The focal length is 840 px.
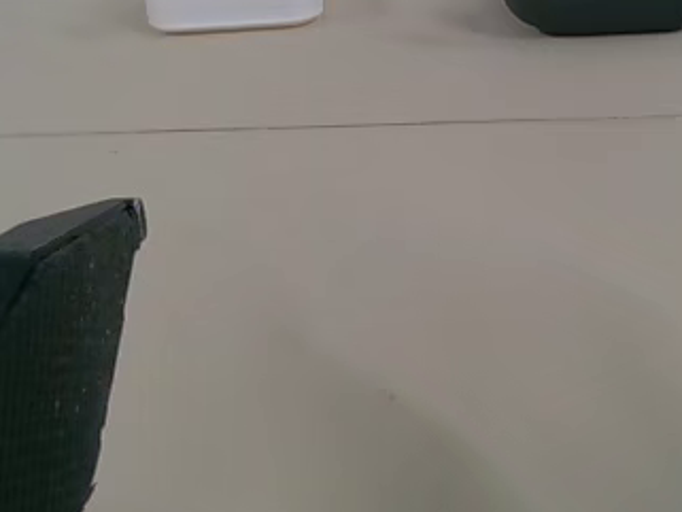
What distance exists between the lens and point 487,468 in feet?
0.489

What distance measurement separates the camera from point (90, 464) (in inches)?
3.47

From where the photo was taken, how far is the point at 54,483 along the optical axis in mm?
78

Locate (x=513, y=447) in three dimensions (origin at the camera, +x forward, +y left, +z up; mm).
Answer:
(151, -31, -34)

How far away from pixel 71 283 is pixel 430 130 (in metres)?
0.226

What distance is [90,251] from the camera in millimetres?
88

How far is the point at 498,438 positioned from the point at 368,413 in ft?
0.086

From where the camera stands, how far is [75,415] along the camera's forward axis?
8.3 centimetres

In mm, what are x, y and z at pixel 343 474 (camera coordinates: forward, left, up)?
(153, -1, -39)

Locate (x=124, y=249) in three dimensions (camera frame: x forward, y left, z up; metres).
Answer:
(0.100, 0.025, 0.001)

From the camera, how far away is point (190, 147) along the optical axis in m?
0.300

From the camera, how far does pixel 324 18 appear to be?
42.6cm

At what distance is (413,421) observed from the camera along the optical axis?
16.3 centimetres

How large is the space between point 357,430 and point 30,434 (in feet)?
0.315

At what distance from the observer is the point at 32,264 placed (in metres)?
0.075
